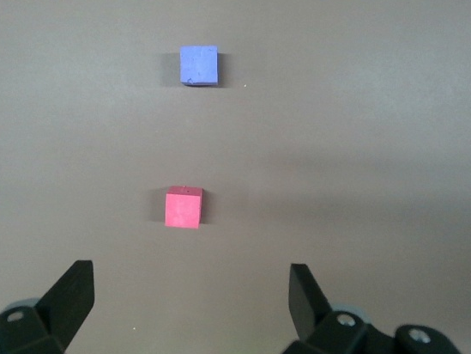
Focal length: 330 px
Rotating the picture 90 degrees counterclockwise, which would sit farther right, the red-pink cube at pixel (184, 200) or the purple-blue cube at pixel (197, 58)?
the red-pink cube

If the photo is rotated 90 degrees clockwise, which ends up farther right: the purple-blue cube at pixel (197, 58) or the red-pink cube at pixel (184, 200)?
the purple-blue cube

